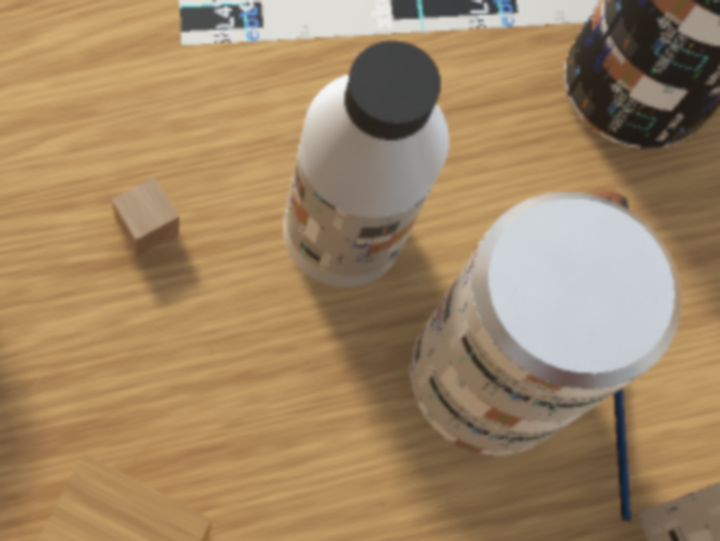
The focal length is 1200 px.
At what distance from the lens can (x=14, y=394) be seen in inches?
18.80

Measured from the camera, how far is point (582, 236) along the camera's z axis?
1.311ft

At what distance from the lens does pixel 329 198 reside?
0.433 metres

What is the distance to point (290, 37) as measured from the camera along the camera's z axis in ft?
1.799

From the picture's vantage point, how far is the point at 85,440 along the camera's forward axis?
0.476m

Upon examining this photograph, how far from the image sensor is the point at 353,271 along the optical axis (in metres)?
0.494

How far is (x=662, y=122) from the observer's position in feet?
1.716

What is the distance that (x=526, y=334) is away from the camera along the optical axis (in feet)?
1.267

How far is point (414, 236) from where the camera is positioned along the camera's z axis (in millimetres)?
525
